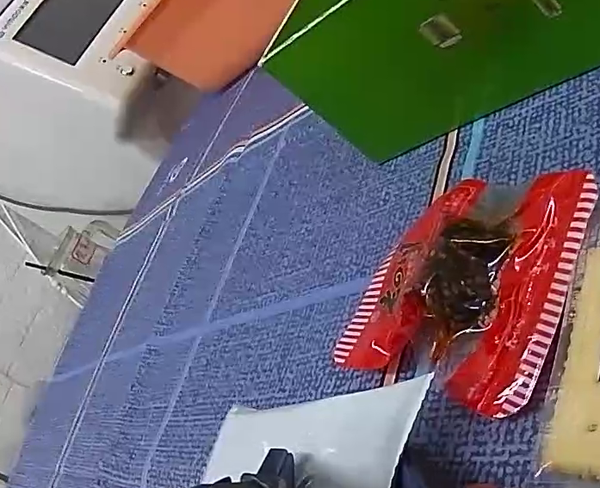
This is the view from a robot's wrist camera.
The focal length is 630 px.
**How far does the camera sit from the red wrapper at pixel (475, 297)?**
0.173 meters

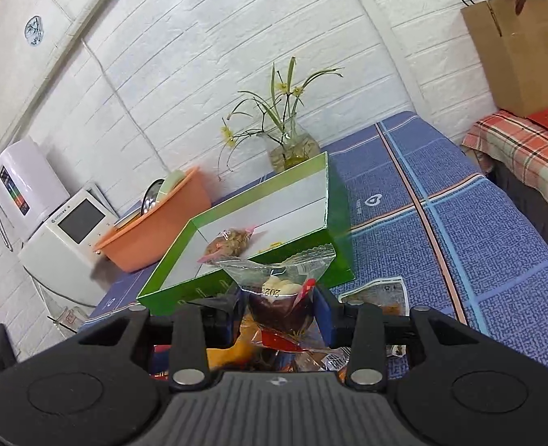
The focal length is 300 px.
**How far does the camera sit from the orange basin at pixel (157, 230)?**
0.624 meters

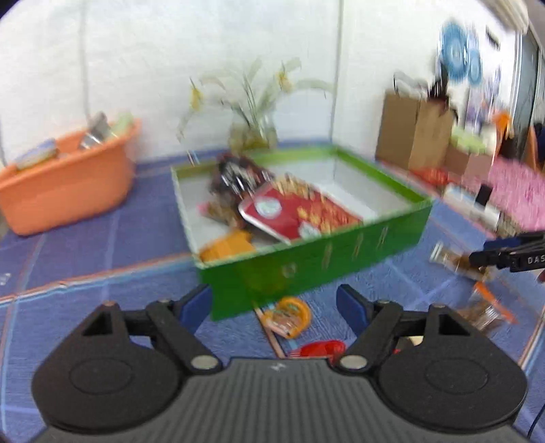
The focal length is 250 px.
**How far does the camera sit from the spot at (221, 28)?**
0.450 meters

